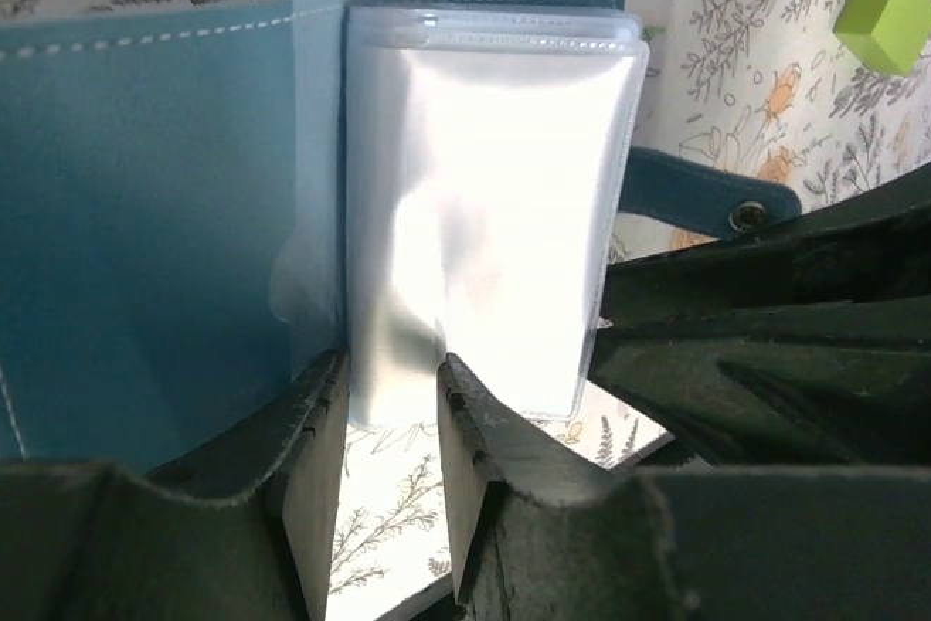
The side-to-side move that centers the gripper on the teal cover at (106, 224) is 48 millimeters left.
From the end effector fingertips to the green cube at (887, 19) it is 222 millimeters.
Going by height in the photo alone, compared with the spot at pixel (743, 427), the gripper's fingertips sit higher.
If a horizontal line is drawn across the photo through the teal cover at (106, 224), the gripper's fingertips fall below it.
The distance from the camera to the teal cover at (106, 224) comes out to 105 millimeters.
